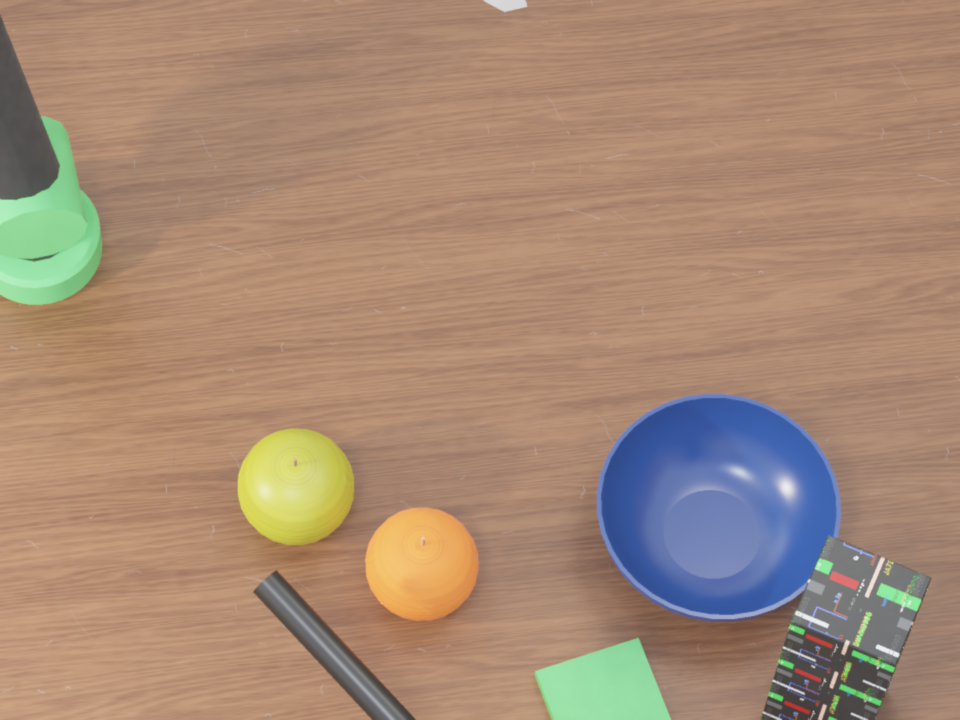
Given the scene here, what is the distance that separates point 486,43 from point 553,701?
20.92 inches

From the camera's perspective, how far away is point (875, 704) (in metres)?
2.29

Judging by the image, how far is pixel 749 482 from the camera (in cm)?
249.4

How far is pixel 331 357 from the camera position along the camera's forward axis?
2533 mm

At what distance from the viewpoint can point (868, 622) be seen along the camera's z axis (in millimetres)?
2235

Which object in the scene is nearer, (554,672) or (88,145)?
(554,672)

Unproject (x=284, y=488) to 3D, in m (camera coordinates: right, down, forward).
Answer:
(-0.134, 0.088, 2.409)

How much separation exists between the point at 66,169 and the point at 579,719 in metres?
0.53

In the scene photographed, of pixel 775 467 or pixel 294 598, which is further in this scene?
pixel 775 467

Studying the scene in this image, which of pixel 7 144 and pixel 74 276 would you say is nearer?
pixel 7 144

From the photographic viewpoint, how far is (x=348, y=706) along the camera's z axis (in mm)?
2419

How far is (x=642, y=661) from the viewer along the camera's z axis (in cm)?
243.1

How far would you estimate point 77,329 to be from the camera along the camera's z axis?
99.87 inches

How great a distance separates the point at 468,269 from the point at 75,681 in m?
0.42

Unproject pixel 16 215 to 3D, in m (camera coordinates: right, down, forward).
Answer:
(-0.321, -0.100, 2.429)

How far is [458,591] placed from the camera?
7.886 feet

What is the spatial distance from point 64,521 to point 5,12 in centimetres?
42.1
